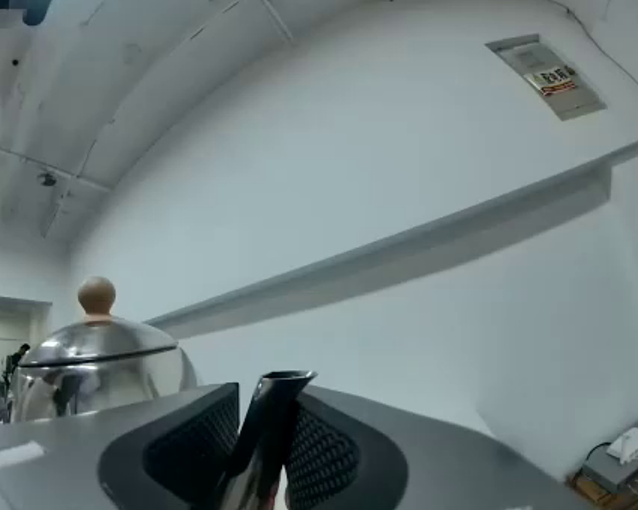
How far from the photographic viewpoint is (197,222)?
113.7 cm

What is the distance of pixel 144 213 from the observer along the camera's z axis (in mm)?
1386

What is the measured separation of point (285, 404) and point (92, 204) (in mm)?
3139

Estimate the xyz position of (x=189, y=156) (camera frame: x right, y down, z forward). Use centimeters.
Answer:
(-83.8, -69.2, 131.8)

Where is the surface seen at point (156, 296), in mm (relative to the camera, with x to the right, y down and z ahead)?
(-970, 243, 1128)

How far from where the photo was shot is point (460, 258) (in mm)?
855

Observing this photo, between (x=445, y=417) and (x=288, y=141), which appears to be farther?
(x=288, y=141)

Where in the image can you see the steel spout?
(248,471)

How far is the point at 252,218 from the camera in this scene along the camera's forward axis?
3.311 feet

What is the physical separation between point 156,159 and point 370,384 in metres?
2.116

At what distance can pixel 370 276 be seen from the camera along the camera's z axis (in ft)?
3.109

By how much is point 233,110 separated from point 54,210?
2542 mm

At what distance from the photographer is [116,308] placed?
128.2 centimetres

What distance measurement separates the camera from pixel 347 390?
0.850m

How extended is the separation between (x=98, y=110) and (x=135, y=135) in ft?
1.277

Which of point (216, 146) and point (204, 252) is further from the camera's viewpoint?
point (216, 146)

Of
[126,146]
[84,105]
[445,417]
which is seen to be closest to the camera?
[445,417]

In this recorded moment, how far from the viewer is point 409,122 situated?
880 millimetres
